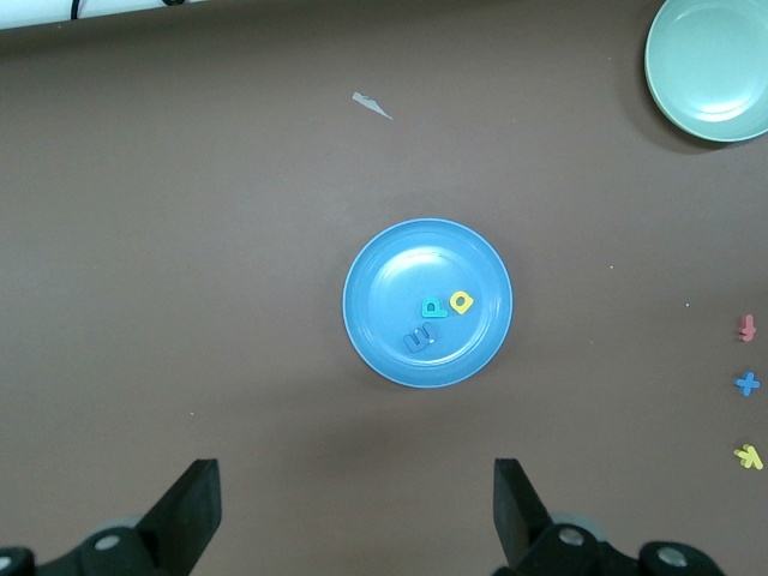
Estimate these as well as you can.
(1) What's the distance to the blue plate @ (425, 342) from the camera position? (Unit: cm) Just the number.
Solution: 55.5
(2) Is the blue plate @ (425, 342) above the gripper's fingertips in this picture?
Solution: yes
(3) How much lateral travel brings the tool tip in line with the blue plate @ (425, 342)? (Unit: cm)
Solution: right by 5.4
